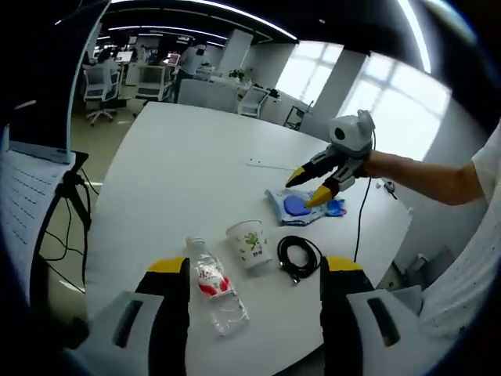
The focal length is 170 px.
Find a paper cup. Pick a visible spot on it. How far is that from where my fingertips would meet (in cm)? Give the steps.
Where the fingertips would meet: pixel (251, 249), depth ≈ 12.4 cm
Paper cup: pixel (249, 244), depth ≈ 27.2 cm
Forward = object depth - fingertip depth = 27.2 - 12.4 = 14.8 cm
Right of the fingertips ≈ -0.8 cm
Down from the fingertips ≈ 4.9 cm
Straight-line distance = √(forward² + right² + down²) = √(14.8² + (-0.8)² + 4.9²) = 15.6 cm
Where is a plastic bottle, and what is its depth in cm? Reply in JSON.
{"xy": [216, 294], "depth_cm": 18.4}
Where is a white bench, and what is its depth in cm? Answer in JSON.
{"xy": [188, 169], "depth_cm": 44.2}
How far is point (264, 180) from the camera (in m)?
0.55
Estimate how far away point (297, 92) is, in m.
3.51
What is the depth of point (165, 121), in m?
0.61
